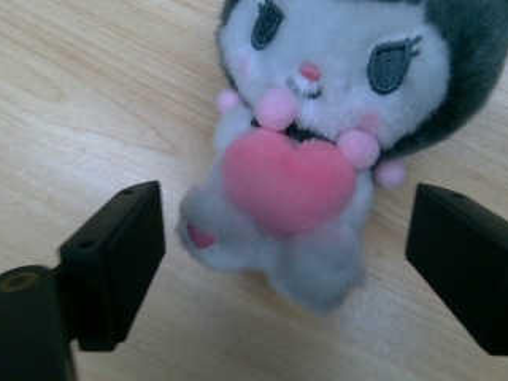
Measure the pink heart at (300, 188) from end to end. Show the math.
Real span ≈ 3.0 cm
Opposite edges: (223, 170), (346, 199)
Span in pixels = √((346 - 223)² + (199 - 170)²) = 126 px
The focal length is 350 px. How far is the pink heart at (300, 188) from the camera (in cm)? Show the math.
Depth = focal length · real span / span in pixels = 350 · 3.0 / 126 = 8.3 cm
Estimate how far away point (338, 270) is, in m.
0.079
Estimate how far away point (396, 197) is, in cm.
12.6
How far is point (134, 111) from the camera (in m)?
0.129
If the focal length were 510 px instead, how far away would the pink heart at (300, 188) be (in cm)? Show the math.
Depth = focal length · real span / span in pixels = 510 · 3.0 / 126 = 12.1 cm
